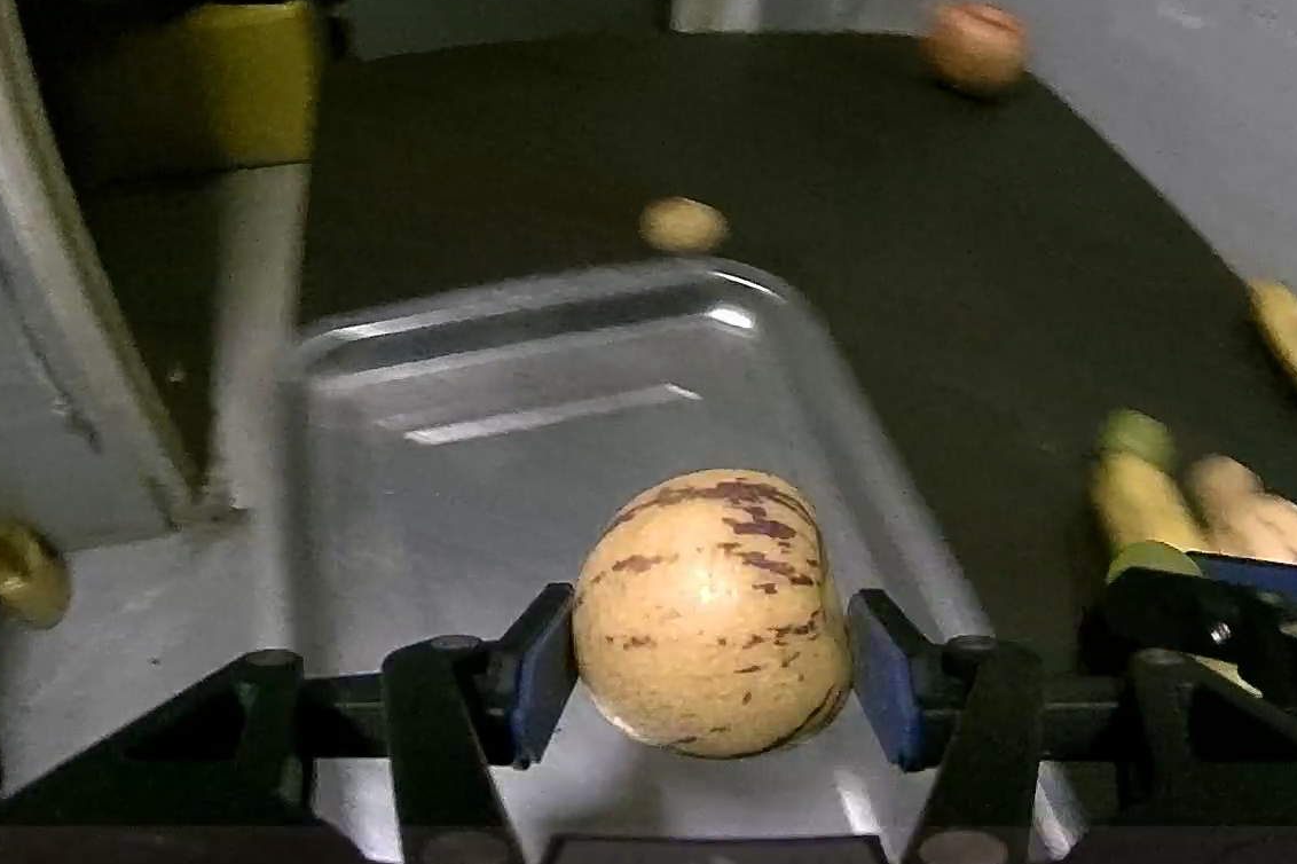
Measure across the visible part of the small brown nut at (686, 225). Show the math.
True span ≈ 3.7 cm
Opposite edges: (639, 225), (726, 225)
Apparent span = 726 − 639 = 87 px
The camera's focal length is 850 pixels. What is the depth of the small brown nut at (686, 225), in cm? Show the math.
Depth = focal length × true span / apparent span = 850 × 3.7 / 87 = 36.1 cm
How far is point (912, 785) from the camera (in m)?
0.222
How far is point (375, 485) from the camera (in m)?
0.270
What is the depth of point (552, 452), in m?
0.287
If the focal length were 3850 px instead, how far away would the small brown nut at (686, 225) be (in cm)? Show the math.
Depth = focal length × true span / apparent span = 3850 × 3.7 / 87 = 163.7 cm
